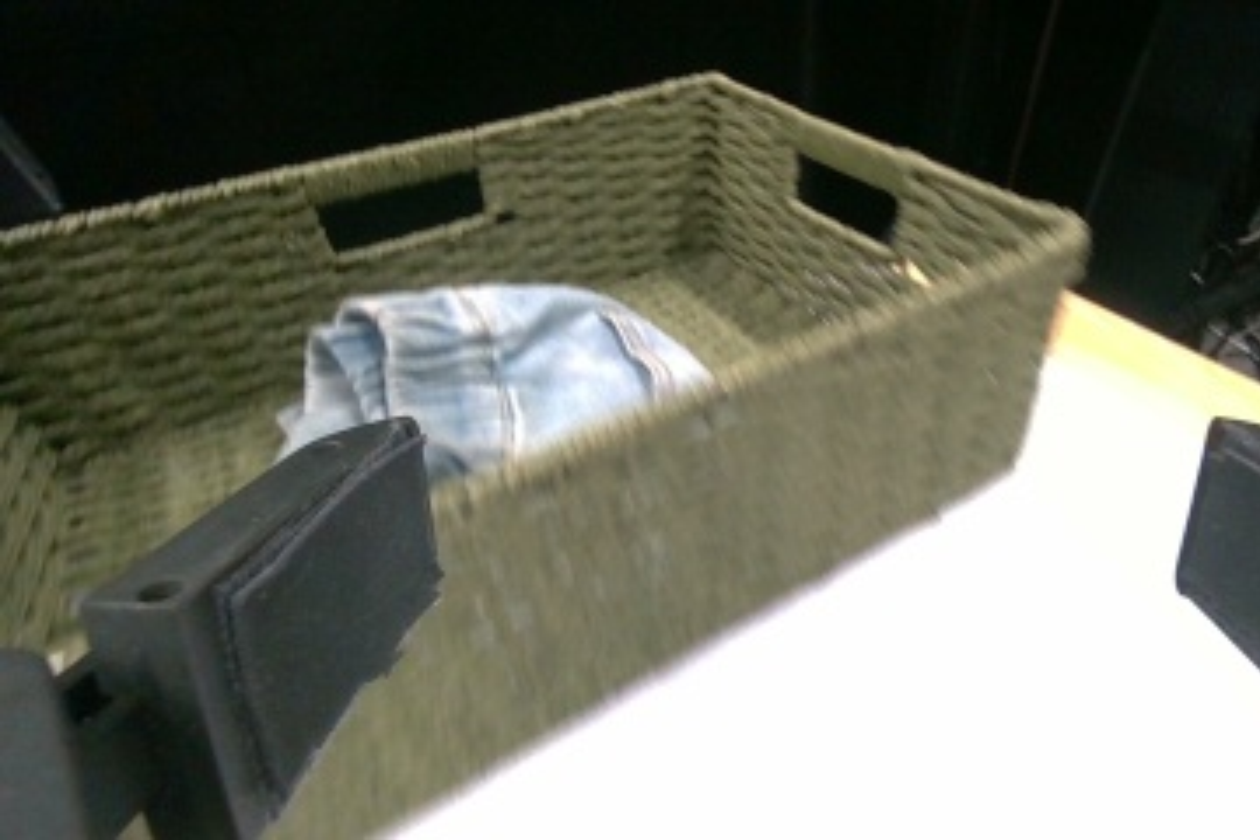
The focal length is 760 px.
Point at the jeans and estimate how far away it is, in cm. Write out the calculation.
Location: (509, 362)
Edge pixels: (304, 393), (699, 363)
Span in pixels = √((699 − 304)² + (393 − 363)²) = 396 px
Physical span ≈ 17.8 cm
Distance from the camera = focal length × physical span / span in pixels = 760 × 17.8 / 396 = 34.2 cm
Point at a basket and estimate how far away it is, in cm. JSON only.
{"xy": [635, 533], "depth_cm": 22.8}
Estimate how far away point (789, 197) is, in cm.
41.4
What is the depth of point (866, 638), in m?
0.286
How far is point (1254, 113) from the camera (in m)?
1.215
